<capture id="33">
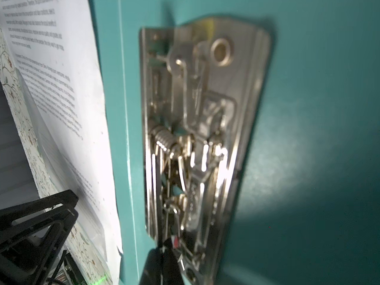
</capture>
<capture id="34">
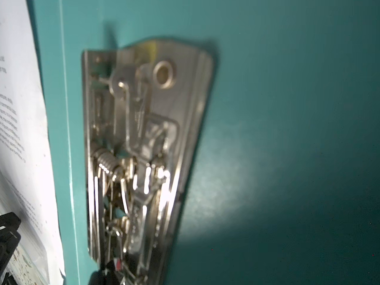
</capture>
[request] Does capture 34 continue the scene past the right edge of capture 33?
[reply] Yes.
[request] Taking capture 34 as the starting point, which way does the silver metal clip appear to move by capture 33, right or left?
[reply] Right.
